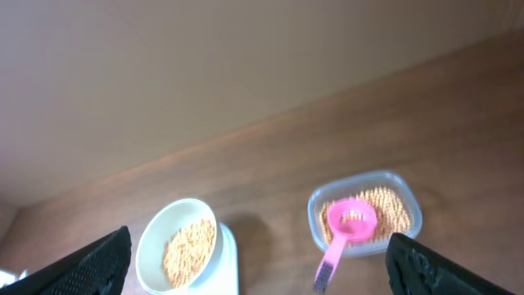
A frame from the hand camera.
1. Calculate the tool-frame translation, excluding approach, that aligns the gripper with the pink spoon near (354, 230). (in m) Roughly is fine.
0.15 meters to the right / 0.22 meters down
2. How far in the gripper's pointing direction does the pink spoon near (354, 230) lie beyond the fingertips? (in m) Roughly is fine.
0.25 meters
